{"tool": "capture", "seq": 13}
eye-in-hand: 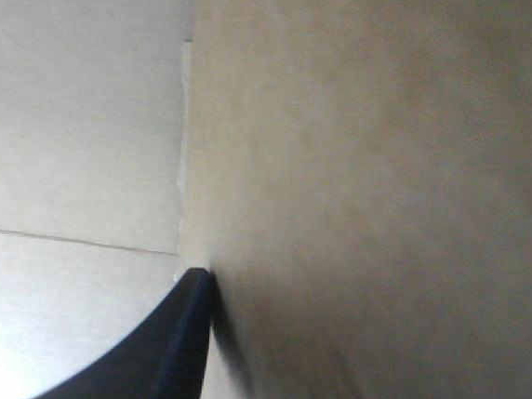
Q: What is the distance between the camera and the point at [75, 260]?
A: Approx. 22.8 centimetres
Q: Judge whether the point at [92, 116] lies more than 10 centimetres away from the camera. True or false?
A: True
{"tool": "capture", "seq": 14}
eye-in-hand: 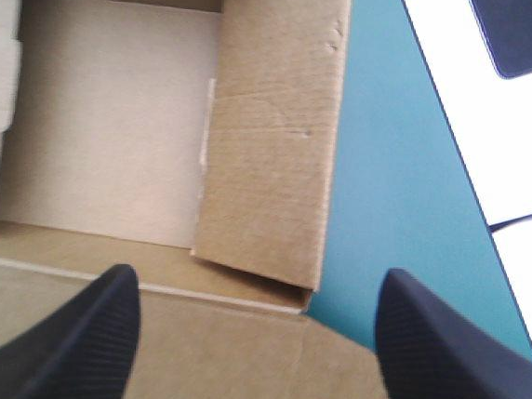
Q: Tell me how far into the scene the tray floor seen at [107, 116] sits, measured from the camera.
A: Approx. 35.1 centimetres
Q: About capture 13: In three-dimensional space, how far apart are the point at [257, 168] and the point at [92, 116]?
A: Approx. 19.1 centimetres
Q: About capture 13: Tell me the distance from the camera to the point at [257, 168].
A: Approx. 8.9 centimetres
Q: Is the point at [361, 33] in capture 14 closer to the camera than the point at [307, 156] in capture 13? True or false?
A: False
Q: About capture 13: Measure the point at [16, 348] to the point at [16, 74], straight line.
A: Approx. 13.9 centimetres
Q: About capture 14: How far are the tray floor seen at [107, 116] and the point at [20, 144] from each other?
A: Approx. 7.0 centimetres
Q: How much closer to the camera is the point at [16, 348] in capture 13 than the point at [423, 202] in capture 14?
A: 11.8 centimetres
